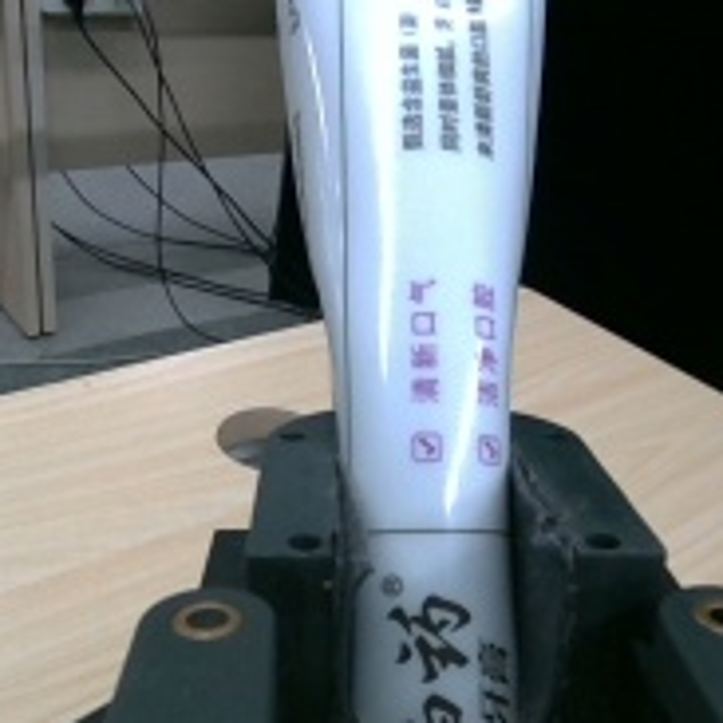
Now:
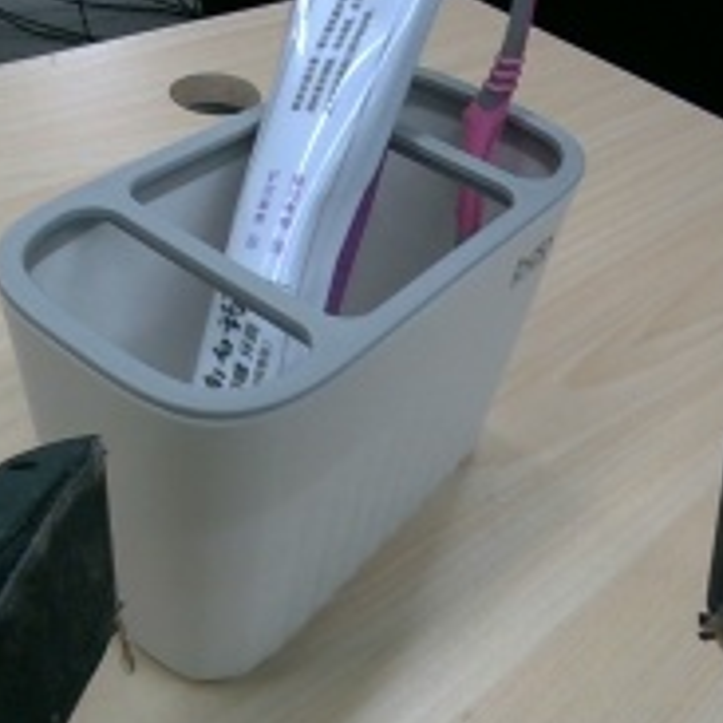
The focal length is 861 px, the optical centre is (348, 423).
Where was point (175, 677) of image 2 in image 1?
out of view
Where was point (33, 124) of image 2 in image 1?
[44, 479]
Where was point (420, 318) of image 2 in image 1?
out of view
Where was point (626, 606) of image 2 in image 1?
out of view
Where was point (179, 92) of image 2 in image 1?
[226, 431]
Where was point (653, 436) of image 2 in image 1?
out of view
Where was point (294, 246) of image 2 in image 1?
out of view
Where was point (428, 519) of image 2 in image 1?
out of view
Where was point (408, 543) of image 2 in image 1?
out of view
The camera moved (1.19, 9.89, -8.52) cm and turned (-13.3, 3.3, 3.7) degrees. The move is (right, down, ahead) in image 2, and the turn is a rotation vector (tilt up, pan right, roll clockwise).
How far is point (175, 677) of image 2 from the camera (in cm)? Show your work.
In image 1: out of view, so can't triangulate
Depth by eye ≈ 23.2 cm
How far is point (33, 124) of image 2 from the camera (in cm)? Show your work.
In image 1: (44, 479)
Lens distortion: small
Without the rotation = (44, 479) rotated by (13.3, -3.3, -3.7) degrees = (-18, 299)
Disparity in y = 299 - 124 = 175 px
Pixels from centre = 299 - 423 = -124 px
Depth = (focal length * move down - pixels from centre * move ahead) / disparity = (861 * 9.89 - (-124) * (-8.52)) / 175 = (8515.29 - 1056.48) / 175 = 7458.81 / 175 = 42.6 cm
